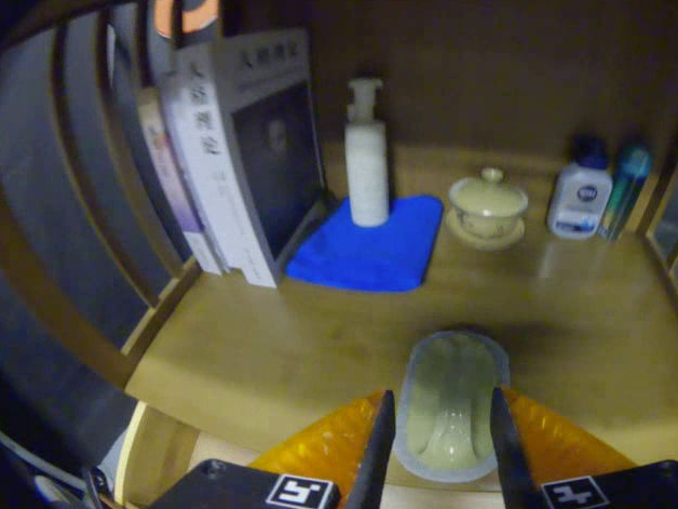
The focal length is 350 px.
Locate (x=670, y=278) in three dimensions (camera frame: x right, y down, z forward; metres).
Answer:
(0.337, 0.030, 0.237)

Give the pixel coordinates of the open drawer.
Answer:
(161, 457)

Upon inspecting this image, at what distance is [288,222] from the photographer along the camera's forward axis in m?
0.374

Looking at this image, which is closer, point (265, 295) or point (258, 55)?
point (258, 55)

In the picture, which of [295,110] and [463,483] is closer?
[463,483]

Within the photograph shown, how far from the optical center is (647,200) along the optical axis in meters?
0.289

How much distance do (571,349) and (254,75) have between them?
0.380 metres

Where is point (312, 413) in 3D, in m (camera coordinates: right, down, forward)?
(-0.029, 0.134, 0.237)

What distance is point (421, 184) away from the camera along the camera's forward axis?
0.405 metres

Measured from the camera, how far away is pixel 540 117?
0.952 ft

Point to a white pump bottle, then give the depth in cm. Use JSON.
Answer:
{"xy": [367, 155], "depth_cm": 35.4}

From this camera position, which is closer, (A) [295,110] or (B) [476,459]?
(B) [476,459]

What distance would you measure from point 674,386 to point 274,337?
0.354 meters

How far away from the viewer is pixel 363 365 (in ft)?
0.867

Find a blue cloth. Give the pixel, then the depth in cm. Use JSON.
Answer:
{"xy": [388, 258], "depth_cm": 34.3}

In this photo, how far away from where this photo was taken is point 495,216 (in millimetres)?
310

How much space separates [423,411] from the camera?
182 millimetres

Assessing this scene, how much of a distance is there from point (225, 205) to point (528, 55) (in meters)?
0.330

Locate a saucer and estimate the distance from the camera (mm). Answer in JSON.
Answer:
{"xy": [488, 243], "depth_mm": 338}

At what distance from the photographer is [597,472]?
0.182 feet

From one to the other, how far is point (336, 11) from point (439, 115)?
184 mm

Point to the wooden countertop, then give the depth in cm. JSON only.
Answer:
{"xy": [270, 355], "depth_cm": 28.9}
